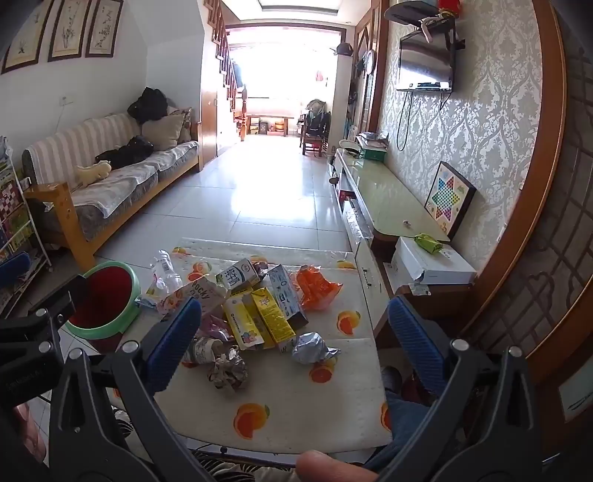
The surface at (195, 241) lies at roughly 0.66 metres from the camera.
In this image, the depth of the surface at (135, 81) is roughly 1.73 metres.
Out of the surface at (201, 86) and the surface at (370, 369), closest to the camera is the surface at (370, 369).
